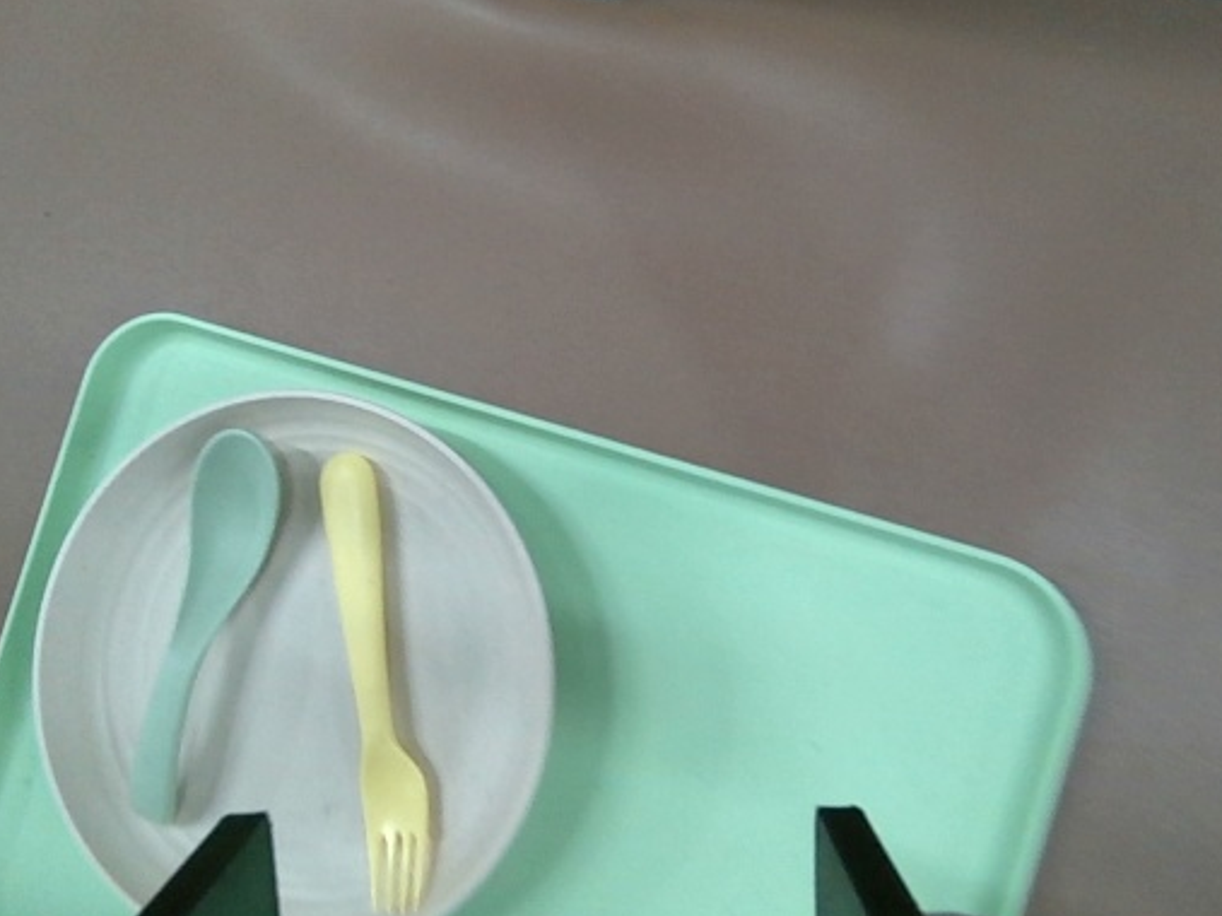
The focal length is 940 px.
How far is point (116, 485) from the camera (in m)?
0.33
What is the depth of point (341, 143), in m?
0.37
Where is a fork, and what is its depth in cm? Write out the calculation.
Location: (396, 799)
Opposite edges: (350, 451), (408, 913)
Span in the image = sqrt((408 - 350)**2 + (913 - 451)**2) = 466 px
Real span ~ 15.9 cm
Distance = focal length * real span / span in the image = 940 * 15.9 / 466 = 32.1 cm
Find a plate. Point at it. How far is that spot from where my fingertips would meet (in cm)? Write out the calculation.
Where the fingertips would meet: pixel (547, 830), depth ~ 16.4 cm
Plate: pixel (273, 746), depth ~ 33.6 cm
Forward = object depth - fingertip depth = 33.6 - 16.4 = 17.2 cm
Right of the fingertips ~ -11.0 cm
Down from the fingertips ~ 3.3 cm
Total distance = sqrt(forward**2 + right**2 + down**2) = sqrt(17.2**2 + (-11.0)**2 + 3.3**2) = 20.7 cm
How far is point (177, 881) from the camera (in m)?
0.13
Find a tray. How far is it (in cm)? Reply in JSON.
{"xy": [772, 654], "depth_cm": 31.1}
